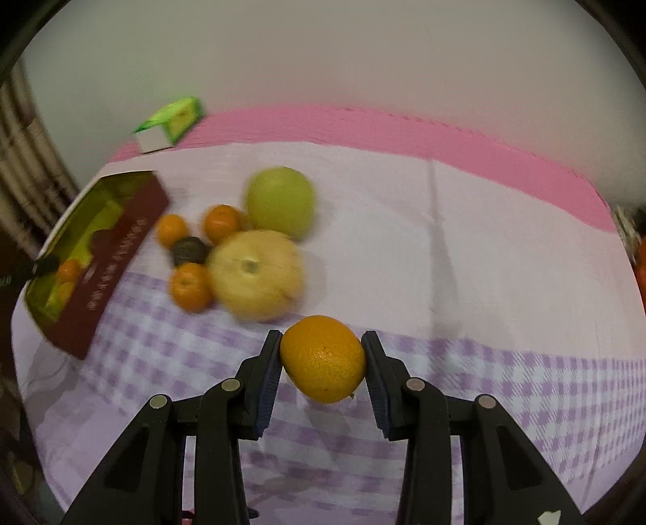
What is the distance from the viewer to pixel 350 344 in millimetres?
99

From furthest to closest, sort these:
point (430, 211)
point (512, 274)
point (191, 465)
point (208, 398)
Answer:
point (430, 211)
point (512, 274)
point (191, 465)
point (208, 398)

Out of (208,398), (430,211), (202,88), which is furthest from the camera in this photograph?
(202,88)

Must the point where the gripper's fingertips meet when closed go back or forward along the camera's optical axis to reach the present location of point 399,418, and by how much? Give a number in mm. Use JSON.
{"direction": "back", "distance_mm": 64}

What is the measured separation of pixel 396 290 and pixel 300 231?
0.093 m

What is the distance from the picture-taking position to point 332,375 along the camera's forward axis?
0.300ft

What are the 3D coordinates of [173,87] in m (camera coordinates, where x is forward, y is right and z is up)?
(0.358, -0.325, 0.412)

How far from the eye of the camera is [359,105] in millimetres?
370

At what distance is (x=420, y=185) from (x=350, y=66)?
0.263m

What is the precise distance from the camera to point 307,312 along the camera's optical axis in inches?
7.28

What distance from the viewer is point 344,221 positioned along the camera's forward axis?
23.2 centimetres

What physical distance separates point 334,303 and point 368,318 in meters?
0.028

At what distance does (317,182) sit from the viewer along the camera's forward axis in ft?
0.874

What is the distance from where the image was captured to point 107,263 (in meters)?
0.188

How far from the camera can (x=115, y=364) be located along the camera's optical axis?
16.0 cm

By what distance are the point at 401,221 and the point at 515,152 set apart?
0.339m

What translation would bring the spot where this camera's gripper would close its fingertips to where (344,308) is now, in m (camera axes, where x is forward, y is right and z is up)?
(0.056, 0.016, 0.011)

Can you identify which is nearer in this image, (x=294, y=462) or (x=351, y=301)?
(x=294, y=462)

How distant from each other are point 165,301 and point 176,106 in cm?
42.5

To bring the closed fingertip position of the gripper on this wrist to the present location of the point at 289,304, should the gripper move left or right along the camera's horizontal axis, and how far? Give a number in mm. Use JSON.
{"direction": "left", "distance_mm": 23}

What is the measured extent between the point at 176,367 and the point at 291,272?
0.395 feet

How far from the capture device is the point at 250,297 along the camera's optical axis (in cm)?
15.2

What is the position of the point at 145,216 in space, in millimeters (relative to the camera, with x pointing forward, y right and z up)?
(231, -204, 67)

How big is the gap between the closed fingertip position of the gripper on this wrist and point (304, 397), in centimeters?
5.2

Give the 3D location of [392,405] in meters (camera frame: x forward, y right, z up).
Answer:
(0.070, 0.023, -0.042)

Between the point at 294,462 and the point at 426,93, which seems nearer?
the point at 294,462

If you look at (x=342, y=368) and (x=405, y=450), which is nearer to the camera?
(x=342, y=368)
